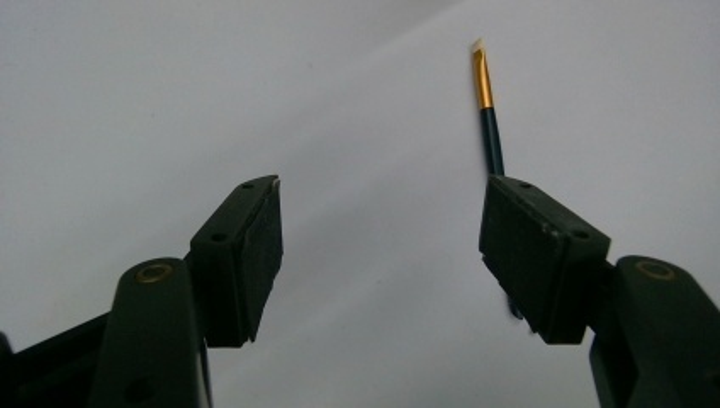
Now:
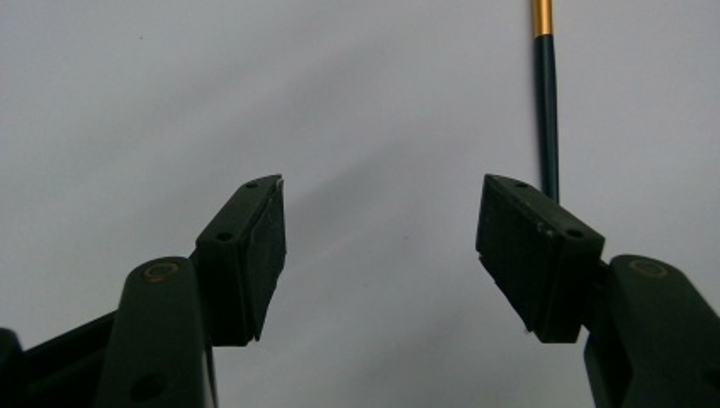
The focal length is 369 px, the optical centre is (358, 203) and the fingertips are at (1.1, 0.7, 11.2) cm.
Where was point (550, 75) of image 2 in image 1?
[495, 139]
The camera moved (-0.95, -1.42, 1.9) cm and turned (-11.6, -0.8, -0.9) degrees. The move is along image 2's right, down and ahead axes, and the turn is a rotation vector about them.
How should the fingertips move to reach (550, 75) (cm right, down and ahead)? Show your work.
Match in image 1: (495, 139)
Lens distortion: small
Without the rotation = (495, 139) rotated by (11.6, 0.8, 0.9) degrees = (511, 60)
Shift in x = 511 − 550 = -39 px
Pixels from centre = 511 − 358 = 153 px
Depth = (focal length × move right − pixels from centre × move ahead) / shift = (369 × (-0.95) − 153 × 1.9) / (-39) = (-350.55 − 290.7) / (-39) = -641.25 / (-39) = 16.4 cm
Right of the camera = (x − centre x) × depth / focal length = (550 − 358) × 16.4 / 369 = 8.5 cm
Down from the camera = (y − centre y) × depth / focal length = (75 − 203) × 16.4 / 369 = -5.7 cm
Offset = (right, down, depth) − fingertips = (8.5, -5.7, 16.4) − (1.1, 0.7, 11.2) = (7.4, -6.4, 5.2) cm
Is that point where the fingertips would close? no
